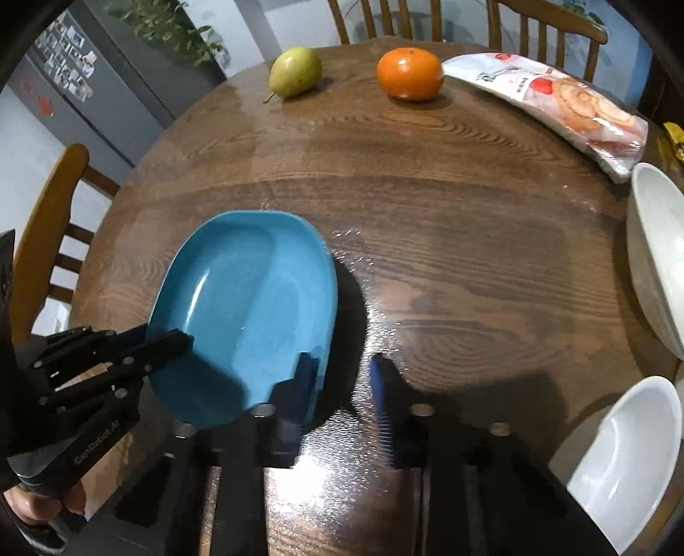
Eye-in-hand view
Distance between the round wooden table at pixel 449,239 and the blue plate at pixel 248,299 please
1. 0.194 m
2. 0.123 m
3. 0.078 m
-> 2
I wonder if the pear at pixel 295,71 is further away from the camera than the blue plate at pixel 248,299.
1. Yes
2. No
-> 1
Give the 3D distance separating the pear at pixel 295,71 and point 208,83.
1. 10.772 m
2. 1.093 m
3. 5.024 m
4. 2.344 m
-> 2
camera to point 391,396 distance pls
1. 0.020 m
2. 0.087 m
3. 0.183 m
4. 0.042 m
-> 2
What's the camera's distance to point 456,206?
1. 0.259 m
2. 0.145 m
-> 2
